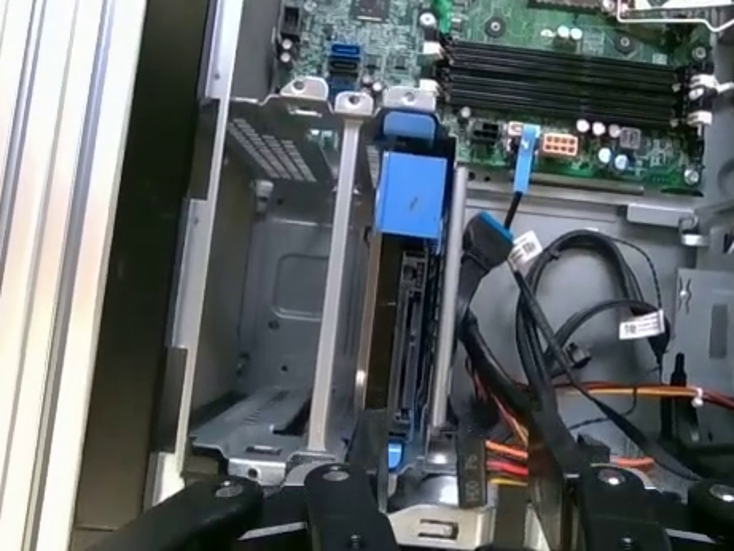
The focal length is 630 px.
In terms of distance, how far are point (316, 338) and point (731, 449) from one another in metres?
0.212

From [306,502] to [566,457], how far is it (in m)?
0.053

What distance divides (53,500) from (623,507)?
34.8 centimetres

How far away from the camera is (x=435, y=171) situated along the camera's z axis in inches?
8.01

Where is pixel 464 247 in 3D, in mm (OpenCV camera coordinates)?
(45, -13, 285)

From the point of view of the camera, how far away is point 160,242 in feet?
0.624

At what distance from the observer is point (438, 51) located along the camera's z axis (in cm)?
32.9

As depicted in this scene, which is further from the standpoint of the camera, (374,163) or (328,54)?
(328,54)

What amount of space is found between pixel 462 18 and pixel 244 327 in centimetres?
21.3

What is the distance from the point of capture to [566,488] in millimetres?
116

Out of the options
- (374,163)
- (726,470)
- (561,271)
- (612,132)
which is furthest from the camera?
(561,271)

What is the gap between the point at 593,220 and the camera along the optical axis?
0.354 m

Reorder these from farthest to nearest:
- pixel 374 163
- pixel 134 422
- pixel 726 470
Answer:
pixel 726 470 > pixel 374 163 > pixel 134 422

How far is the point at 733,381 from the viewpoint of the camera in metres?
0.294

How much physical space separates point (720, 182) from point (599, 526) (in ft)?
1.053

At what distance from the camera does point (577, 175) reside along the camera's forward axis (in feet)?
1.125

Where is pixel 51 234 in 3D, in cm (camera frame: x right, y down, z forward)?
(-17.8, -2.3, 36.9)

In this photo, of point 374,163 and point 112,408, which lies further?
point 374,163

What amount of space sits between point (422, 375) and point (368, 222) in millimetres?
55

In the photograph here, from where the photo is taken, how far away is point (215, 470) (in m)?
0.193

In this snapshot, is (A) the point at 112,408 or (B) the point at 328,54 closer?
(A) the point at 112,408

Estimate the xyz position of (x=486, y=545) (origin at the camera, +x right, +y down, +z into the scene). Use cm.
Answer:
(3.6, 8.1, 18.8)

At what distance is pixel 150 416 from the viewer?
0.189 meters
